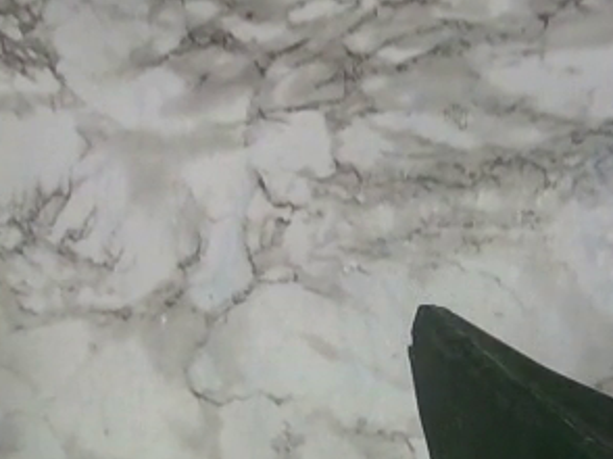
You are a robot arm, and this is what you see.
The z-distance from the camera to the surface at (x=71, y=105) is 43.5 centimetres.
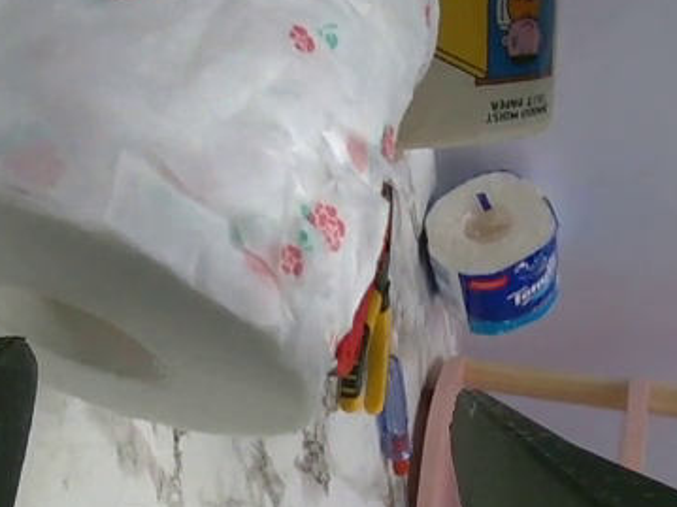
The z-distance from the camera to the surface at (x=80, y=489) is 23.8 centimetres.
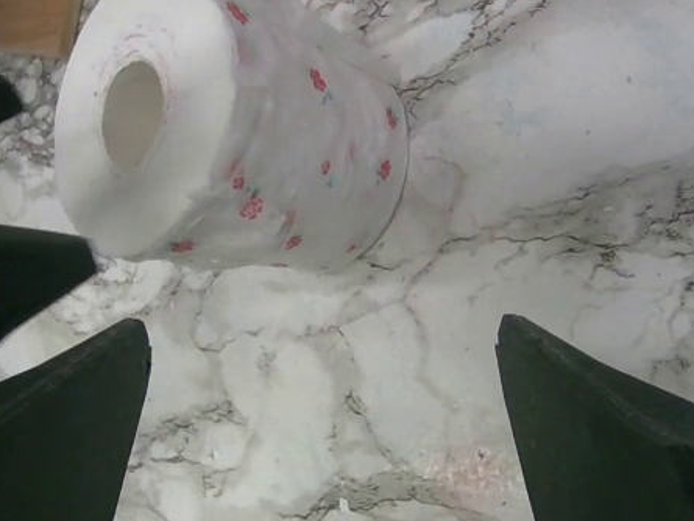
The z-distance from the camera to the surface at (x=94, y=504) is 11.6 centimetres.
